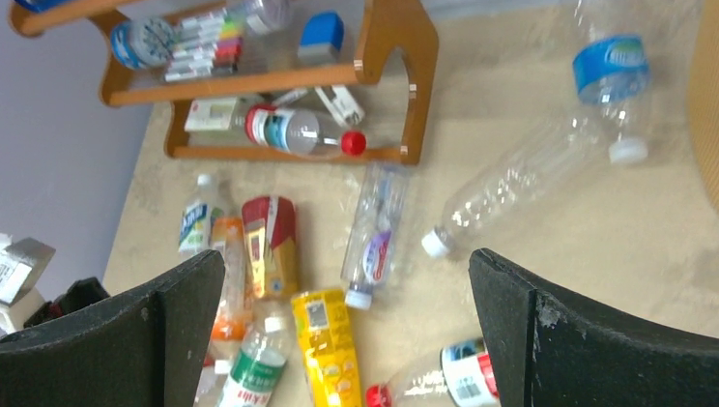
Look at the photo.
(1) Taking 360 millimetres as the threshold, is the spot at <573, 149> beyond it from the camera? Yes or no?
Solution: yes
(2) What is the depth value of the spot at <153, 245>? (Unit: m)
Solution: about 0.766 metres
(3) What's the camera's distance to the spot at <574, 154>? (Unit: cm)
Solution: about 45.2 centimetres
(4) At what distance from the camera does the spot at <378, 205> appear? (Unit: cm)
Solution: about 51.2 centimetres
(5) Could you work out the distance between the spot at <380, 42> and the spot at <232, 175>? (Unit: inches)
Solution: about 15.1 inches
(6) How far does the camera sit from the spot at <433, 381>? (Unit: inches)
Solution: about 16.5 inches
